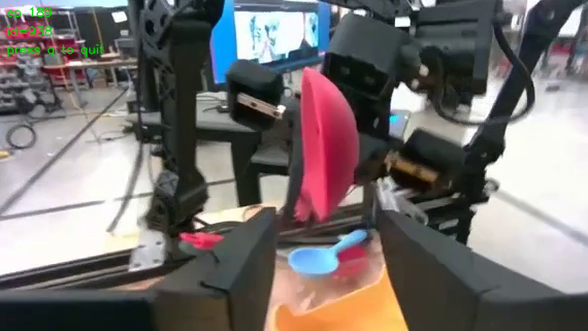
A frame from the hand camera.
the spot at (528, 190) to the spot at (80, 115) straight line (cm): 488
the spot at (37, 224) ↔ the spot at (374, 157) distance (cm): 291
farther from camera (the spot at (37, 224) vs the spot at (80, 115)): spot at (80, 115)
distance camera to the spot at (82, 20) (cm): 386
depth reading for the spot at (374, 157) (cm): 26
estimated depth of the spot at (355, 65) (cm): 29
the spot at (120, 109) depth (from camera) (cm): 419
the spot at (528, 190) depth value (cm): 253
